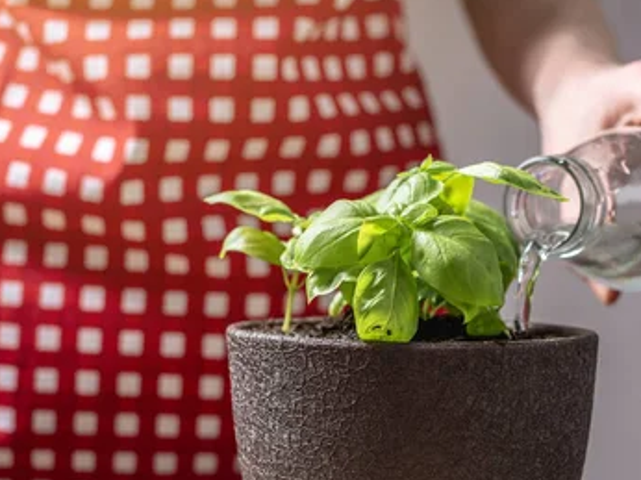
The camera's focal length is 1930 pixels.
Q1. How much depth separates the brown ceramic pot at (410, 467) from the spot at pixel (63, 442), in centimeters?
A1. 41.5

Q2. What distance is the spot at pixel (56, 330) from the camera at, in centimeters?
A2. 115.3

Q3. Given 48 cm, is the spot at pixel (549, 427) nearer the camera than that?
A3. no

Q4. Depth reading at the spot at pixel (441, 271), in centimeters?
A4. 72.2

